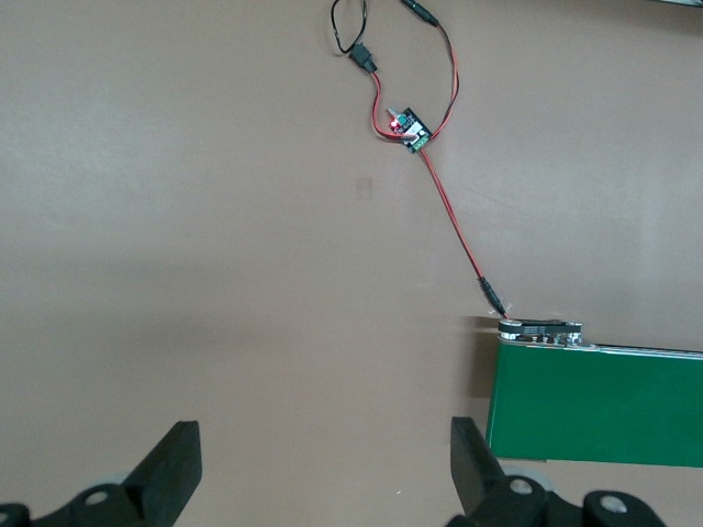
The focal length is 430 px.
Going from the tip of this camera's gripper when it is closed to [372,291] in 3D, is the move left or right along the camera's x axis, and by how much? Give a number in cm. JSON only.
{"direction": "right", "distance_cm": 3.5}

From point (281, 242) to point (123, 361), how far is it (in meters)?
0.269

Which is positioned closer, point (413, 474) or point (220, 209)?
point (220, 209)

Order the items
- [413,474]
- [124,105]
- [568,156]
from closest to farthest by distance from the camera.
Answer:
[124,105] → [568,156] → [413,474]

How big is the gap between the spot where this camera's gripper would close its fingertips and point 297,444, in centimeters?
47.8

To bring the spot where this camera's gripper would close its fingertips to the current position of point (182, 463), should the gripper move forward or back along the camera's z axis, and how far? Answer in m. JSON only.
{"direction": "back", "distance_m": 0.029}

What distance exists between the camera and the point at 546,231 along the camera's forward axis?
0.580 metres

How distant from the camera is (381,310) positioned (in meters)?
0.582

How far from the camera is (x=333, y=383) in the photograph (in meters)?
0.591

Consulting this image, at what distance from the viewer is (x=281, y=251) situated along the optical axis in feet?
1.852

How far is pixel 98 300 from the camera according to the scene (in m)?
0.559

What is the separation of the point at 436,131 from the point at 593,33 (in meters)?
0.242

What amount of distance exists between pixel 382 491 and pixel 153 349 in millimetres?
382

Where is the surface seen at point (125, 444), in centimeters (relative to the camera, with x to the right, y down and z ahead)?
(-31.8, 24.4, 58.5)

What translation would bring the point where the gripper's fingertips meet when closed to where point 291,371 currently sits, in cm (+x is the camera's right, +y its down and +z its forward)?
(-7.7, 8.0, 42.1)

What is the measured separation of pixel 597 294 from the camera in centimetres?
59.5

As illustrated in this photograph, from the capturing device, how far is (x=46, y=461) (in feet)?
1.905

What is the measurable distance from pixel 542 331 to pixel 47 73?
0.697 m

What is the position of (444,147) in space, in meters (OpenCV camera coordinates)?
(0.117, -0.159, 0.559)

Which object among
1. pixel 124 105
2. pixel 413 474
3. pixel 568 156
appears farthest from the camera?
pixel 413 474

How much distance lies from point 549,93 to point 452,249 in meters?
0.241

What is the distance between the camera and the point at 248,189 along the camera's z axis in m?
0.552

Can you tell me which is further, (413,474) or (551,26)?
(413,474)

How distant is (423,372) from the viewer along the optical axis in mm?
596

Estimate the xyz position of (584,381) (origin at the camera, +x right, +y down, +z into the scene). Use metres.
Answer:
(0.292, 0.144, 0.537)

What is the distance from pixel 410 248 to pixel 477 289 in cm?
11.0

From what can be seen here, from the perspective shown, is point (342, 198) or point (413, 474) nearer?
point (342, 198)
